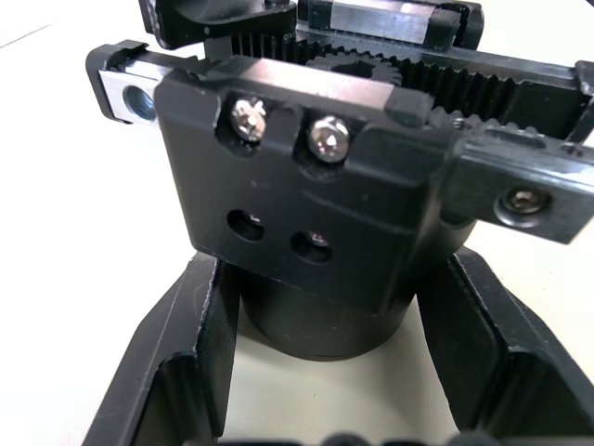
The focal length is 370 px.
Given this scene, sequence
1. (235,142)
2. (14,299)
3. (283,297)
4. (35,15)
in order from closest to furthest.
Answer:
(235,142) < (283,297) < (14,299) < (35,15)

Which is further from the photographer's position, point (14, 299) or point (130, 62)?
point (14, 299)

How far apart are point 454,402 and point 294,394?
0.03m

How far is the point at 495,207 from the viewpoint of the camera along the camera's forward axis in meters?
0.05

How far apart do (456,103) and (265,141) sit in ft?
0.12

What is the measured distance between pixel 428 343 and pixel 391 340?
0.01m

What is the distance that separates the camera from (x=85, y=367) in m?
0.09

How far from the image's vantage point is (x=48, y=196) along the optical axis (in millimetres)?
123

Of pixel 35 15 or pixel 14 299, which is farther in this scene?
pixel 35 15

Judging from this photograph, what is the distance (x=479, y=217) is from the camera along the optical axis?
0.05 meters

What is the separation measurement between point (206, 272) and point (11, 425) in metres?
0.05

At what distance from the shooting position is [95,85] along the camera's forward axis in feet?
0.21

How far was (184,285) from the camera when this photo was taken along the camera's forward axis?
0.07 meters

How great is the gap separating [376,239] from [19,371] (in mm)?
90

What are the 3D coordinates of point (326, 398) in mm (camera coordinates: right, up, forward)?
(6, -40, 82)

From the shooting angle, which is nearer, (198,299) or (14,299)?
(198,299)

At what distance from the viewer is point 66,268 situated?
10.3cm

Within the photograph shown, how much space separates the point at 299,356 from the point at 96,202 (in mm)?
86

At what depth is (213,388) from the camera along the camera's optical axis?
0.06 metres

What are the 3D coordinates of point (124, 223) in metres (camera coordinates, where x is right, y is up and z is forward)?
(-0.055, -0.001, 0.115)

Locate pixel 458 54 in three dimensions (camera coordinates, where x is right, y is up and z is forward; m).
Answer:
(0.028, 0.029, 0.063)

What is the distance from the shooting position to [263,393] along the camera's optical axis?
0.08 meters

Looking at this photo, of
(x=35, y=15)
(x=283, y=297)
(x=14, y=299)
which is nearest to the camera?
(x=283, y=297)
